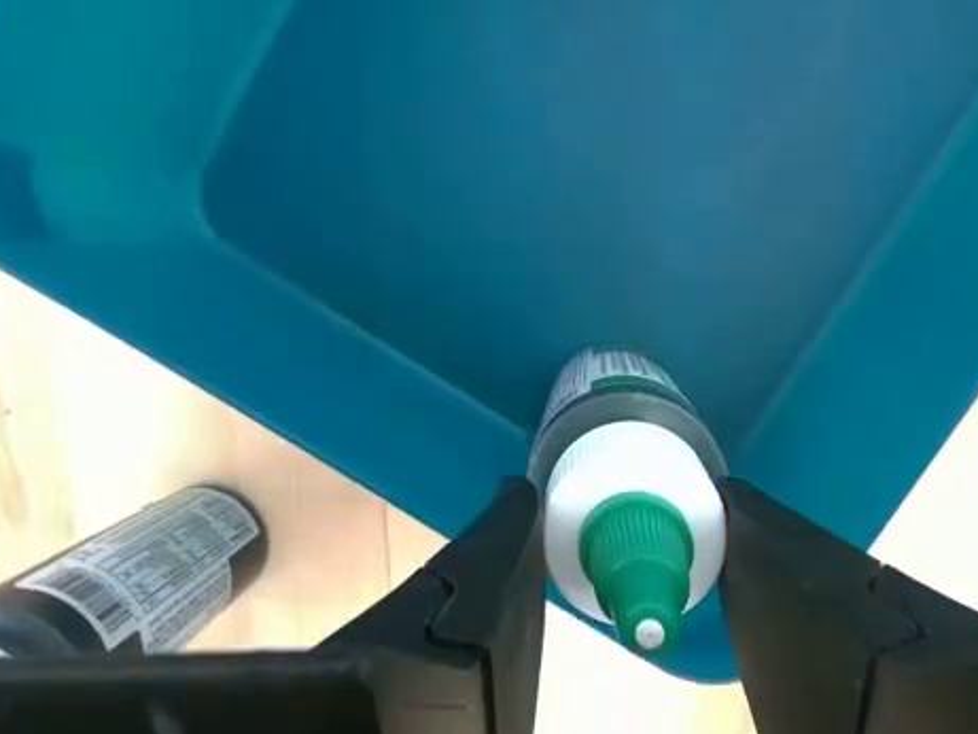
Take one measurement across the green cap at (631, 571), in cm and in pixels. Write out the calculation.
True size ≈ 1.4 cm
Edges: (584, 571), (688, 571)
Size in the image = 688 − 584 = 104 px
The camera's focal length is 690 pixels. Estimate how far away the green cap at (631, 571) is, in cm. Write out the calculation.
Distance from the camera = focal length × true size ÷ size in the image = 690 × 1.4 ÷ 104 = 9.3 cm
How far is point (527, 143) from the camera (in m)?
0.182
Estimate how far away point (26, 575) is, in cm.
13.9
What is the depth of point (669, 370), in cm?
19.0
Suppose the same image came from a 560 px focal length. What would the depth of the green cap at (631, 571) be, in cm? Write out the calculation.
Distance from the camera = focal length × true size ÷ size in the image = 560 × 1.4 ÷ 104 = 7.5 cm
